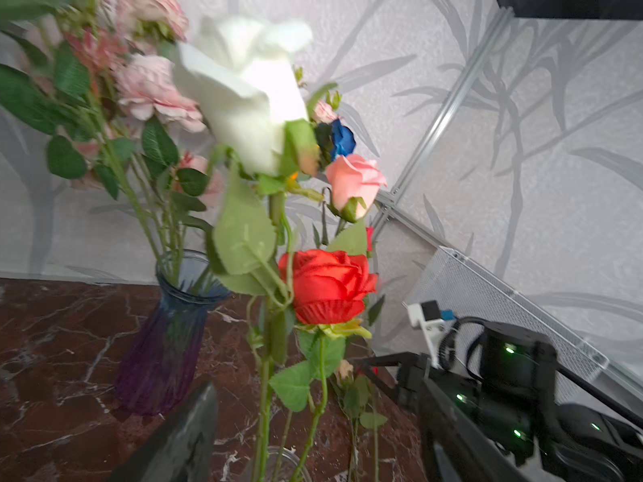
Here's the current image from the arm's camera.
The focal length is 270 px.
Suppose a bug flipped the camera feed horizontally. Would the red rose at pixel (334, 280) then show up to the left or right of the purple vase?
left
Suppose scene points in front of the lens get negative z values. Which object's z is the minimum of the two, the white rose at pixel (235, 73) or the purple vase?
the purple vase
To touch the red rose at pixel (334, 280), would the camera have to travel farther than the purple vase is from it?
no
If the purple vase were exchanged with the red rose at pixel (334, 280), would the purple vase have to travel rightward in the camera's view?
yes
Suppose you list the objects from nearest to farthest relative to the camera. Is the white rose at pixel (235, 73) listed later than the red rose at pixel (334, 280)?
no
